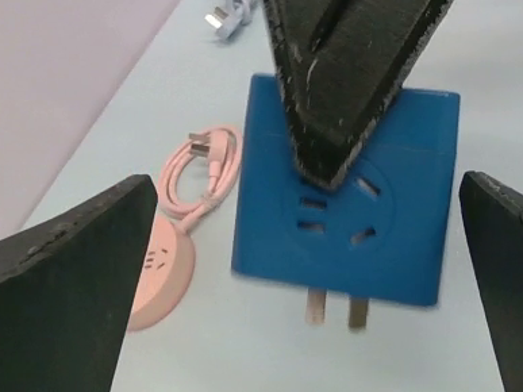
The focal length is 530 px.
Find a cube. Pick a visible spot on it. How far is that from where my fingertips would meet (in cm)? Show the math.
Where the fingertips would meet: pixel (304, 188), depth ≈ 14.9 cm
Cube: pixel (347, 204), depth ≈ 14.4 cm
Ahead = object depth - fingertip depth = 14.4 - 14.9 = -0.5 cm
Right of the fingertips ≈ 1.2 cm
Down from the fingertips ≈ 0.4 cm
Total distance = √(ahead² + right² + down²) = √((-0.5)² + 1.2² + 0.4²) = 1.4 cm
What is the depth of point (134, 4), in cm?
71.8
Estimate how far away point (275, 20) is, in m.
0.136
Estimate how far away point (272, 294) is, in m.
0.422
